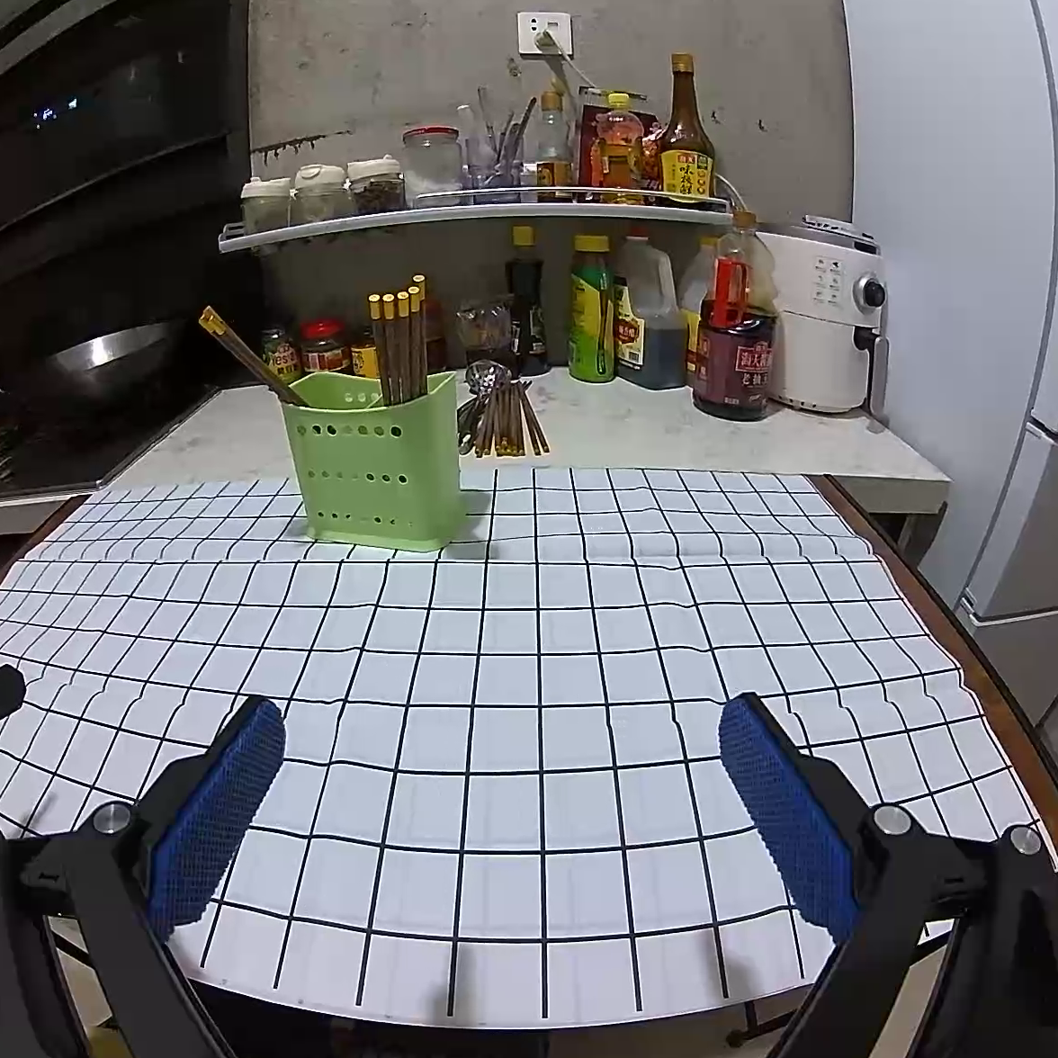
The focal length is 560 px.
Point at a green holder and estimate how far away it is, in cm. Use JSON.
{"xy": [380, 479], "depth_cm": 44.0}
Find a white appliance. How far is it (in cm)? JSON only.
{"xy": [824, 263], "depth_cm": 61.7}
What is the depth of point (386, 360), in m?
0.356
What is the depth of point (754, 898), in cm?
20.5
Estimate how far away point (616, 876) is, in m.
0.227
